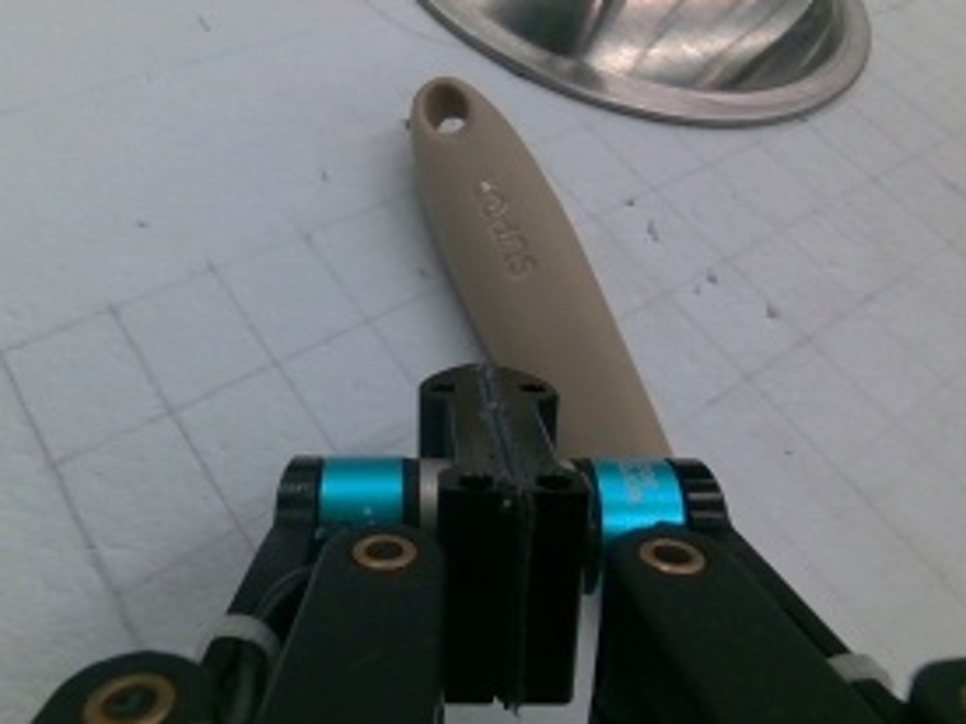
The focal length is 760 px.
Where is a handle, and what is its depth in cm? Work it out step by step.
Location: (495, 215)
Endpoints: (465, 307), (583, 253)
Apparent size = √((583 - 465)² + (307 - 253)²) = 130 px
True size ≈ 2.3 cm
Distance = focal length × true size / apparent size = 760 × 2.3 / 130 = 13.4 cm
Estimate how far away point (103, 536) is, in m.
0.115
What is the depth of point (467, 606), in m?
0.069
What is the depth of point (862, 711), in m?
0.047
